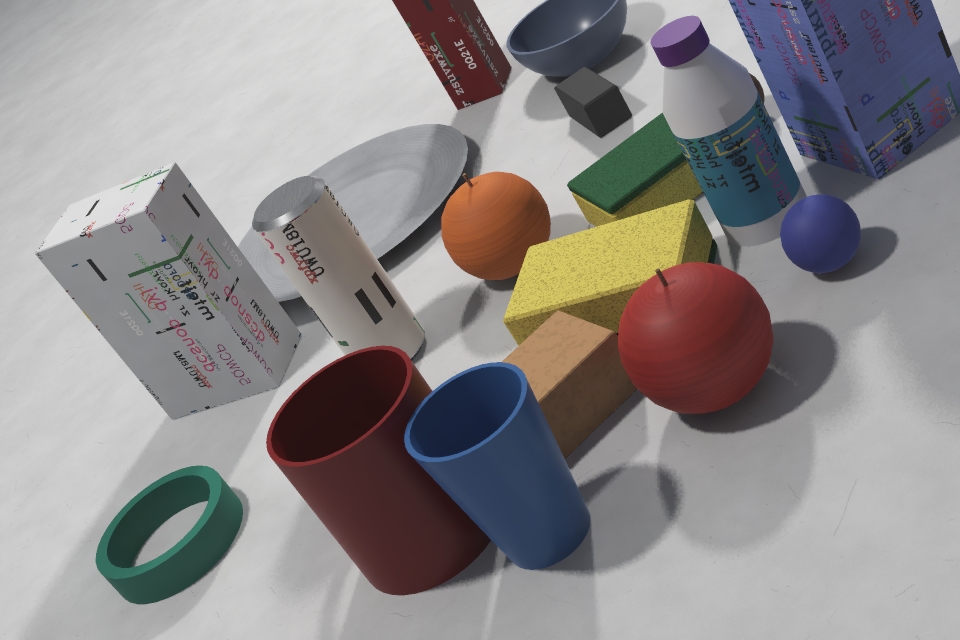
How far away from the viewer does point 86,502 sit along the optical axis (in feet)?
3.34

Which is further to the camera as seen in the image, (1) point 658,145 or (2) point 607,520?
(1) point 658,145

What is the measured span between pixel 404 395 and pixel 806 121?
0.32m

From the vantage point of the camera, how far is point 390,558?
74.5cm

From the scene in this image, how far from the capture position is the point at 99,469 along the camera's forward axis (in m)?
1.05

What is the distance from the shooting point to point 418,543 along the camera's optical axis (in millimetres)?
739

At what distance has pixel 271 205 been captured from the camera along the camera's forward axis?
900mm

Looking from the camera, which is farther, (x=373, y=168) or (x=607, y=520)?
(x=373, y=168)

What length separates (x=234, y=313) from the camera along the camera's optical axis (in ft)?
3.23

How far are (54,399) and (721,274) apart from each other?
66.0 cm

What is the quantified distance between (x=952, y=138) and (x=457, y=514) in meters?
0.36

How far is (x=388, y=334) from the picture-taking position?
36.48 inches

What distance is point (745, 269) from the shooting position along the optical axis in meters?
0.84

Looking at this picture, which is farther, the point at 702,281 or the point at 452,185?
the point at 452,185

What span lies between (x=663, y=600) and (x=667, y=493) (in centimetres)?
7.0

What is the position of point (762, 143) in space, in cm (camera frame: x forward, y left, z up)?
(81.7, -15.9, 10.0)

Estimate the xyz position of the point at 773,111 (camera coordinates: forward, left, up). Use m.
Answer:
(0.960, -0.195, 0.138)
